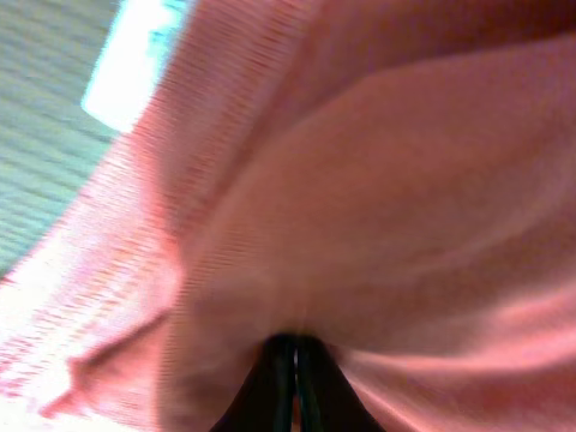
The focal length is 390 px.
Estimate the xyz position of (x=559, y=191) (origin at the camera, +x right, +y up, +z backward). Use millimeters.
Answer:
(65, 6, -91)

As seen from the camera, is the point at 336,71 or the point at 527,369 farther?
the point at 527,369

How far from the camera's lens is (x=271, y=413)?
60 millimetres

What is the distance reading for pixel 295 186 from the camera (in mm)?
88

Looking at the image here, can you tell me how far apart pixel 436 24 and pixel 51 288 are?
0.108 meters

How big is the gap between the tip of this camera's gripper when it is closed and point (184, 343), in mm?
30

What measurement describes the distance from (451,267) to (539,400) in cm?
6.5

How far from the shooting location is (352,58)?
0.078 meters

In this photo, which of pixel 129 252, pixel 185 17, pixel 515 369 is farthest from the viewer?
pixel 515 369

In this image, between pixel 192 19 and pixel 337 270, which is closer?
pixel 192 19

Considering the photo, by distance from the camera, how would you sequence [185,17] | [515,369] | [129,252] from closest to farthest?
[185,17] < [129,252] < [515,369]

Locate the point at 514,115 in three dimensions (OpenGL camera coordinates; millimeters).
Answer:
(49, 22, -84)

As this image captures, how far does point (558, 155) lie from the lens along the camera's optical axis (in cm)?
8.8

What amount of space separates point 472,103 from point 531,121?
15 millimetres

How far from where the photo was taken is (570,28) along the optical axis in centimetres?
7.7

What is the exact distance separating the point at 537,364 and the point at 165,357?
0.357 feet

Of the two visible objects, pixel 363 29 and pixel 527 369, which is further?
pixel 527 369

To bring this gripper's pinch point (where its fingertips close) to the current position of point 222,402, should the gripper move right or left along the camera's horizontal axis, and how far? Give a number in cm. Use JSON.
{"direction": "left", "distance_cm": 2.0}

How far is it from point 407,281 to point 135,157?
0.232 ft

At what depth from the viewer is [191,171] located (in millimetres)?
86

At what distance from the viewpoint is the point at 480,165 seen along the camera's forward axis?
0.286 feet

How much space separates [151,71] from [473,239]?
0.082 metres

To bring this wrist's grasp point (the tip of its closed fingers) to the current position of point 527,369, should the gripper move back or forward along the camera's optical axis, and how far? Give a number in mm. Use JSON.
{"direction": "forward", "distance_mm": 20}

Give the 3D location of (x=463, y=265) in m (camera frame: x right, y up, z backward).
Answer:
(0.044, -0.013, -0.097)

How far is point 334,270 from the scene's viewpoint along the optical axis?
9.6cm

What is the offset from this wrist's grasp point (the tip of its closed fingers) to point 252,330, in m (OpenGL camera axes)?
(-0.010, 0.003, -0.009)

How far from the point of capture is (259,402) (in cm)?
6.3
